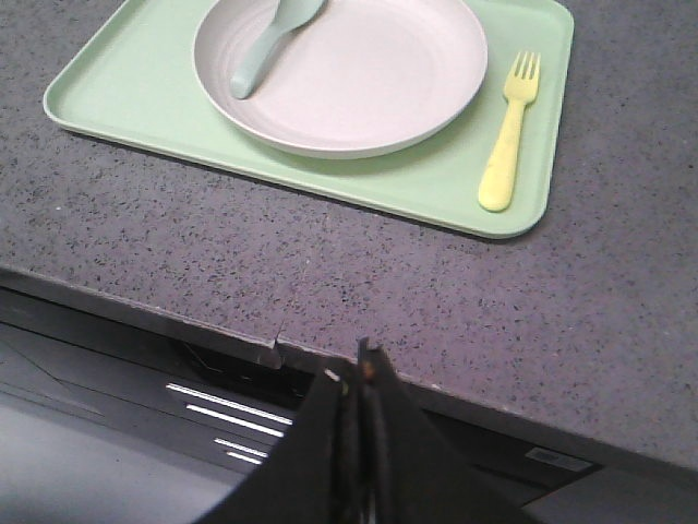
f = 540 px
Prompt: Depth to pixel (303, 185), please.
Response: 363 millimetres

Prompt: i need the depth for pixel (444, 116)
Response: 386 millimetres

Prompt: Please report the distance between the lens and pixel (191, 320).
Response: 323 millimetres

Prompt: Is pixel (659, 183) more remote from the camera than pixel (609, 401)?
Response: yes

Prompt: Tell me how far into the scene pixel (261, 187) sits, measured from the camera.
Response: 379 millimetres

